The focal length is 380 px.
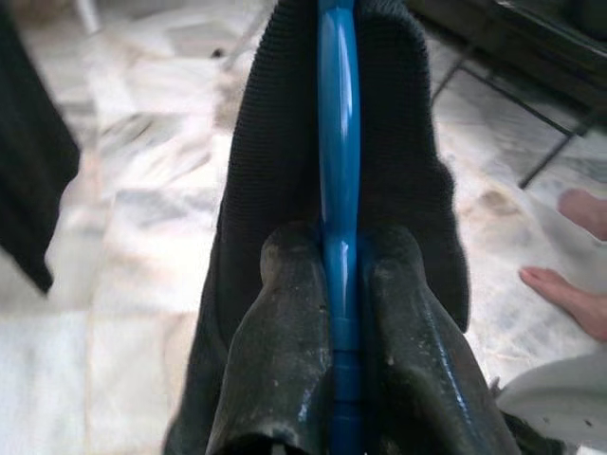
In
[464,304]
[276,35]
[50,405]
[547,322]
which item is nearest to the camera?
[276,35]

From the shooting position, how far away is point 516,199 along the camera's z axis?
112.5cm

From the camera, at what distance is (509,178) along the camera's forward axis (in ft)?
3.848

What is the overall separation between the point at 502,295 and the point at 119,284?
903 mm

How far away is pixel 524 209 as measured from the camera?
1107 millimetres

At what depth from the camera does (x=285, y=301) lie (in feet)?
0.208

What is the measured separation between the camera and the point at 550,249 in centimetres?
103.6

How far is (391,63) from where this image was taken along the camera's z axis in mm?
93

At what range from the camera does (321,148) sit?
84 millimetres

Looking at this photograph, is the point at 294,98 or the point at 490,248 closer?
the point at 294,98

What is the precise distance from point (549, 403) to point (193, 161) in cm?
94.2

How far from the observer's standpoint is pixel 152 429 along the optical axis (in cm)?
69.5

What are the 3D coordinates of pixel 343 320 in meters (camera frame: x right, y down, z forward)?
(0.008, 0.017, 0.072)

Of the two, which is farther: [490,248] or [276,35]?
[490,248]

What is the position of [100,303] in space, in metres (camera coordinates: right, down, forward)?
(-0.431, 0.157, 0.806)

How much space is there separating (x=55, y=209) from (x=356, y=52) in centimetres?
91.6

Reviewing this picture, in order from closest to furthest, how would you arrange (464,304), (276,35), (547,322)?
(276,35), (464,304), (547,322)

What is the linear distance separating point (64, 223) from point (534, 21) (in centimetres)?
123.7

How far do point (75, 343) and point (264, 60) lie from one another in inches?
33.23

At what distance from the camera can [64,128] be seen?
0.857 meters

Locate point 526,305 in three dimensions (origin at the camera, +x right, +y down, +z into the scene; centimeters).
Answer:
(55.3, 18.6, 92.9)

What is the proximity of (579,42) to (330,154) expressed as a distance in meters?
1.105

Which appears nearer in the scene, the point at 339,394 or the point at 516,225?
the point at 339,394
